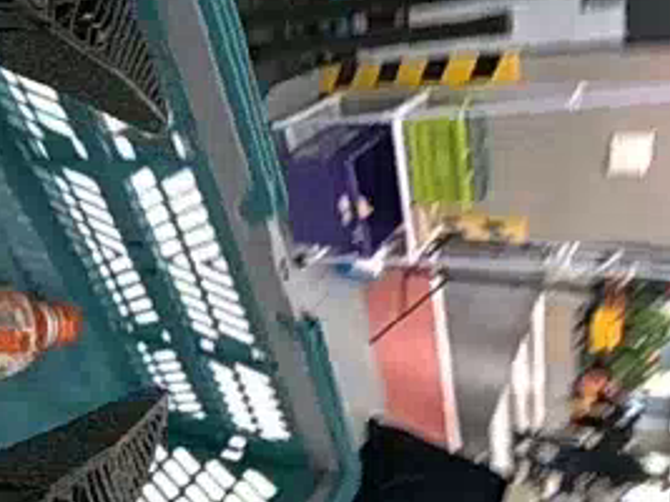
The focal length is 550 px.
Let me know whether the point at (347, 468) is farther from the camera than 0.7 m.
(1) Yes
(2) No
2

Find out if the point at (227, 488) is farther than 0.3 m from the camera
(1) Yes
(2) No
1

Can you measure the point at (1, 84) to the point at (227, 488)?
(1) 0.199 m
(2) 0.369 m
2

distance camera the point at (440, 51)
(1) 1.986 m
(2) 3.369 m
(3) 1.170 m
1

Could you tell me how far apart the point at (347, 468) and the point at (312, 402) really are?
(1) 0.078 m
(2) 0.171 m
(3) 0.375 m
1

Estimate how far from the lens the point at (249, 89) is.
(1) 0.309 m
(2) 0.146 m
1

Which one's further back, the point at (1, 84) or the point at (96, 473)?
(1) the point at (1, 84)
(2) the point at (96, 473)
1

